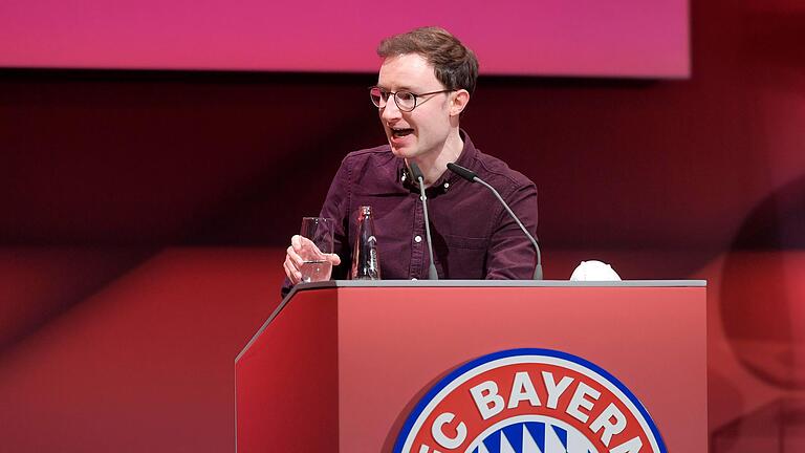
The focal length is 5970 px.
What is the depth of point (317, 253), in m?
11.741
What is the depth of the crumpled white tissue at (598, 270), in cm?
1151.6
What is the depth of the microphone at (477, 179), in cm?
1164.9
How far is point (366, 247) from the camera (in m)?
11.806
